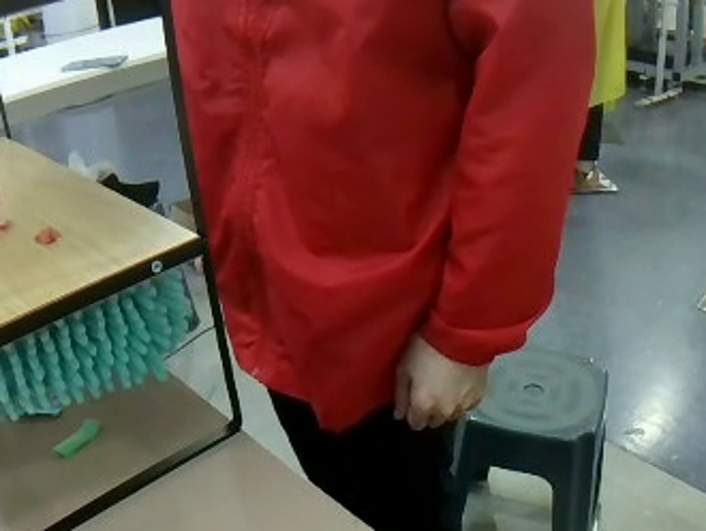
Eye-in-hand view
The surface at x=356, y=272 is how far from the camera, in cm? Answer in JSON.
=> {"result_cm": 59.9}
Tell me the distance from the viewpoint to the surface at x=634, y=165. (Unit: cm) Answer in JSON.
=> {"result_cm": 337.1}
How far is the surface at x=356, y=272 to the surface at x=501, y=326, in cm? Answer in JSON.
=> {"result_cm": 11.9}
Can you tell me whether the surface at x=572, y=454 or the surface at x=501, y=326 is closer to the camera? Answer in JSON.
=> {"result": "surface at x=501, y=326"}
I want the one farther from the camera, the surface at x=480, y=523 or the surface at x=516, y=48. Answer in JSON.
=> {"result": "surface at x=480, y=523"}
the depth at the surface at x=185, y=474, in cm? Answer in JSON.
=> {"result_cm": 53.2}
